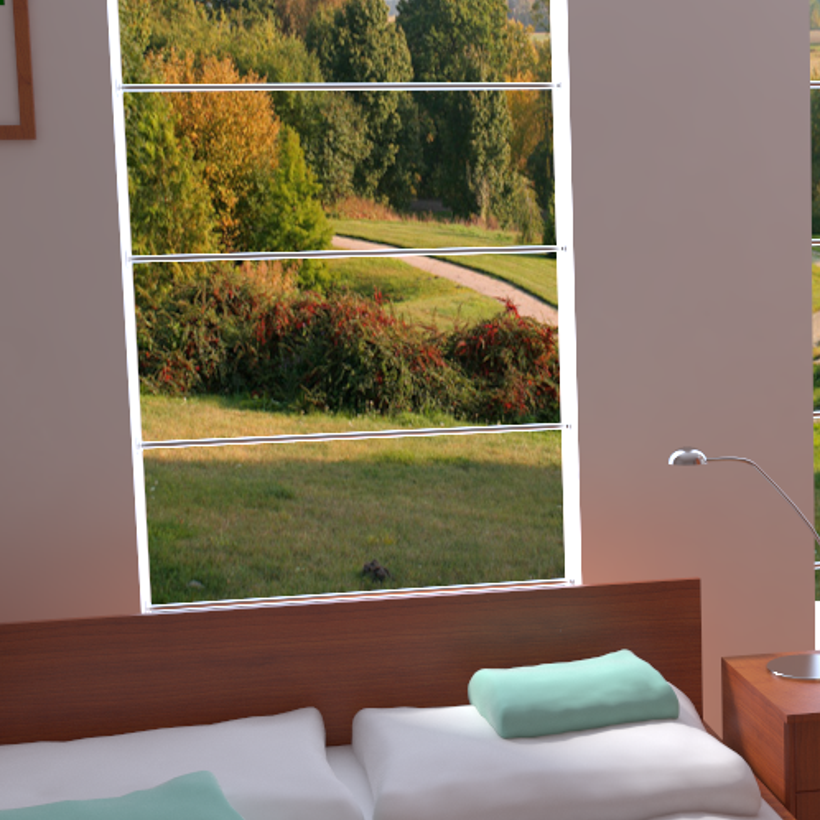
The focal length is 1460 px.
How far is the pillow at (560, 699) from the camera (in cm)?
256.8
